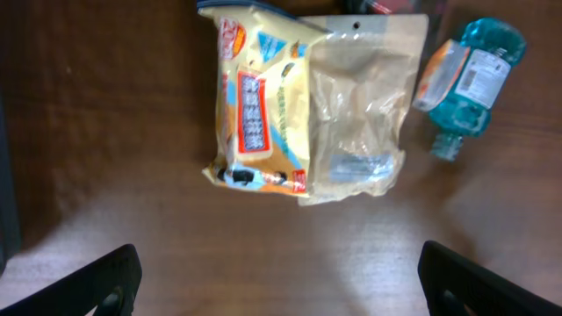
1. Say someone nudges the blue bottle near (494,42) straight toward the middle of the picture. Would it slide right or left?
left
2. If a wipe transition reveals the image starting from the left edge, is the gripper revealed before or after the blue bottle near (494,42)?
before
